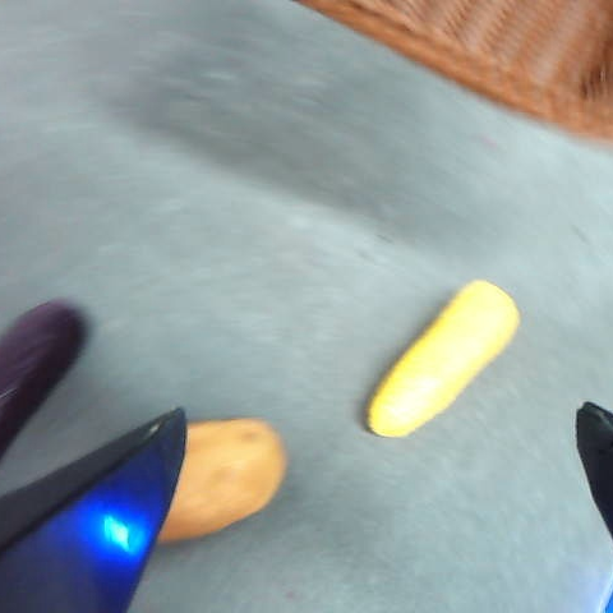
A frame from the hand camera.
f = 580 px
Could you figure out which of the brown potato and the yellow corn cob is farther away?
yellow corn cob
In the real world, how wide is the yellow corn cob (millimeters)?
43
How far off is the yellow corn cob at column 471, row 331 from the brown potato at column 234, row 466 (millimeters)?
171
